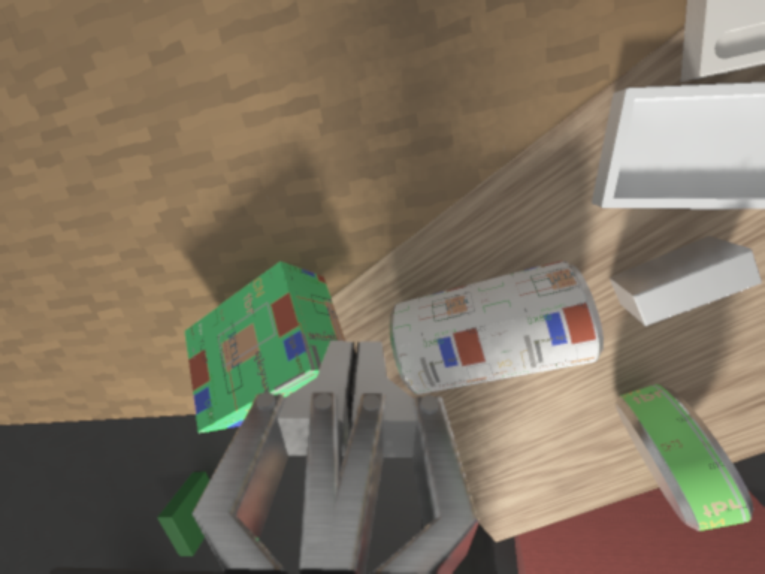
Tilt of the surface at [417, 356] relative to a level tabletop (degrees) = 17
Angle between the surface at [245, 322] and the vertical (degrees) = 53
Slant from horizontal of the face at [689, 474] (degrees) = 33
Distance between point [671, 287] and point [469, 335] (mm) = 123
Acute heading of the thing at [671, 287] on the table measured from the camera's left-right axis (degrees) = 31
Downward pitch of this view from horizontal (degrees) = 67
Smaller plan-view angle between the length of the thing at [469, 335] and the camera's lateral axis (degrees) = 20
